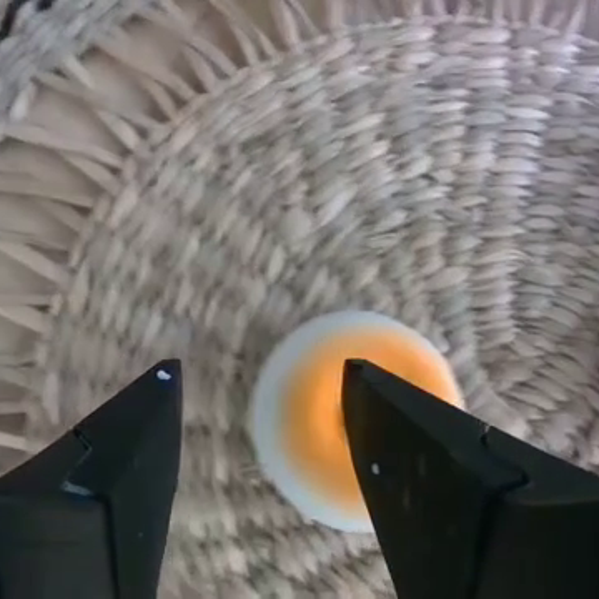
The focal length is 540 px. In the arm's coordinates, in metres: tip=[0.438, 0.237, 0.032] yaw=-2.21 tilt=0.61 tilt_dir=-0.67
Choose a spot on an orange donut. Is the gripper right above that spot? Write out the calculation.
Orange donut: at (311, 413)
Where the gripper would land: (268, 392)
Error right in the picture: about 0.009 m
Error up in the picture: about -0.004 m
Picture right, in the arm's axes = (cos(yaw), sin(yaw)) = (cos(-2.21), sin(-2.21)) = (-0.597, -0.803)
Picture up, in the arm's axes = (-sin(yaw), cos(yaw)) = (0.803, -0.597)
Move = error right * picture right + error up * picture up = 0.009 * (-0.597, -0.803) + (-0.004) * (0.803, -0.597) = (-0.009, -0.005) m
Goal = tip + move = (0.438, 0.237) + (-0.009, -0.005) = (0.429, 0.232) m
Distance to move = sqrt((-0.009)^2 + (-0.005)^2) = 0.010 m
Lined up (within 0.02 m)? 0.010 < 0.02, so yes
